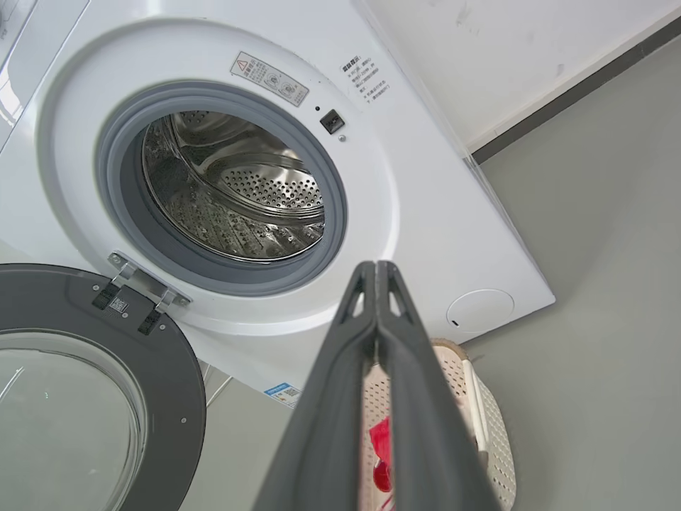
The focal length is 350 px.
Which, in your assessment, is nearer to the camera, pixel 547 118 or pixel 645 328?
pixel 645 328

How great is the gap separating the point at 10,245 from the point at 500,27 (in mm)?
1073

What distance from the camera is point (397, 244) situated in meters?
0.51

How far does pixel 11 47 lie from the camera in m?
0.39

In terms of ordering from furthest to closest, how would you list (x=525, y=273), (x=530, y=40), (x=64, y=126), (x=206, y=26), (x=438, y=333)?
(x=530, y=40)
(x=438, y=333)
(x=525, y=273)
(x=64, y=126)
(x=206, y=26)

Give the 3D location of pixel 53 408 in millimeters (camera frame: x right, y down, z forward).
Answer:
(-381, 203, 485)

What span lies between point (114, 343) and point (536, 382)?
25.72 inches

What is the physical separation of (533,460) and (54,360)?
67.5 centimetres

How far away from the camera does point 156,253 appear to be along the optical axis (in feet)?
1.90

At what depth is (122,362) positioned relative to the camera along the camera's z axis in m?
0.54

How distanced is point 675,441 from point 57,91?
0.84 m

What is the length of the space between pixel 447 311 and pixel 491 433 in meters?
0.21

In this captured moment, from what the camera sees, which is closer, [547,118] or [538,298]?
[538,298]

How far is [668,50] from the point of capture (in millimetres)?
770

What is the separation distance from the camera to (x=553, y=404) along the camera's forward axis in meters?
0.50

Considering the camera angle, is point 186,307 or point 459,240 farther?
point 186,307

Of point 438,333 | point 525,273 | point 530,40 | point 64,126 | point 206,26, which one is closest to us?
point 206,26

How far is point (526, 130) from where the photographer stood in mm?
948

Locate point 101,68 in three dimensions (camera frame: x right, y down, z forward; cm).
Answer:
(-26.5, -20.8, 40.1)

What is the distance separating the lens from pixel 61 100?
0.43m

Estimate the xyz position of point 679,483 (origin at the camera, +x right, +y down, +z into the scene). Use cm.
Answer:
(38.7, 26.2, 35.3)

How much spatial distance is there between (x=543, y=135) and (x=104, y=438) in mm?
1130

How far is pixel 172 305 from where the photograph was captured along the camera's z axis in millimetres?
631
